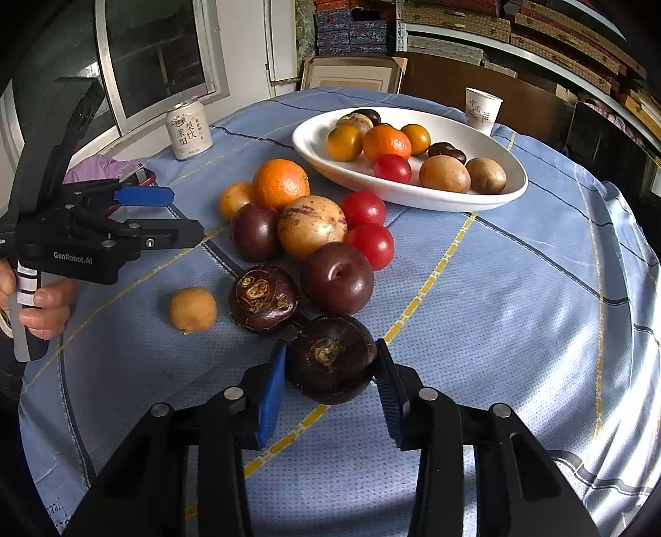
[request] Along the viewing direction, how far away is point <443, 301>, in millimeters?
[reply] 146
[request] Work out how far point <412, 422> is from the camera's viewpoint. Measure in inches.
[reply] 2.7
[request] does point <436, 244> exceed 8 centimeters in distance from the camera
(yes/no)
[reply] Yes.
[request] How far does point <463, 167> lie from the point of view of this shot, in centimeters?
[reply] 18.1
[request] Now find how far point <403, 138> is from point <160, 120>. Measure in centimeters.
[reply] 130.3
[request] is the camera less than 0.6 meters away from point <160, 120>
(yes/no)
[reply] No.
